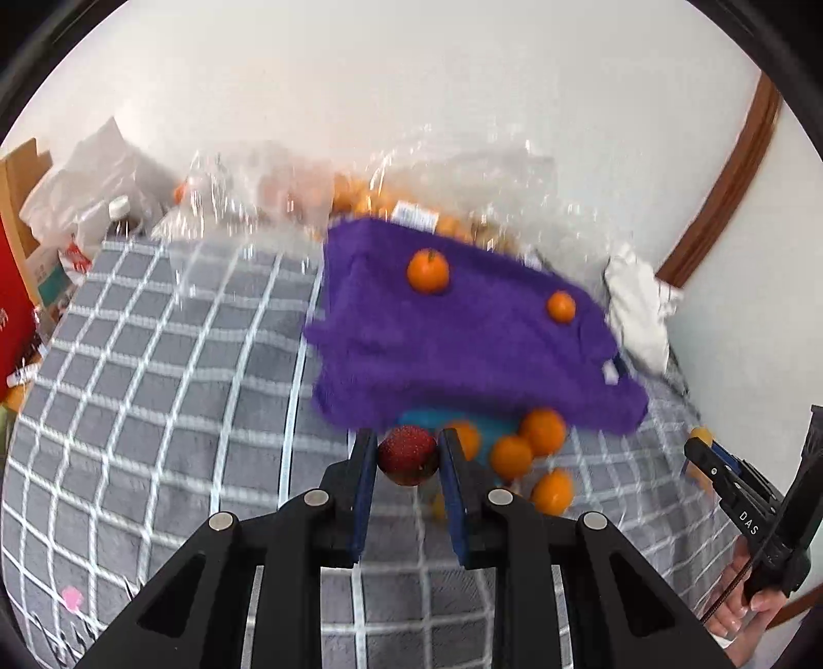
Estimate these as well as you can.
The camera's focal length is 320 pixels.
If the two were slid sideways, each keeping its distance from the camera, until they overlapped in the picture, which of the orange near (x=553, y=493) or the small red fruit near (x=407, y=454) would be on top?
Answer:
the small red fruit
Would a gripper nudging the orange near (x=553, y=493) straight to the image's vertical midline push it left or right?
Answer:
left
Tap the small red fruit near (x=407, y=454) on its right side, camera view. Does the small red fruit near (x=407, y=454) end up farther or closer, relative to the orange near (x=553, y=493)?
Answer:
farther
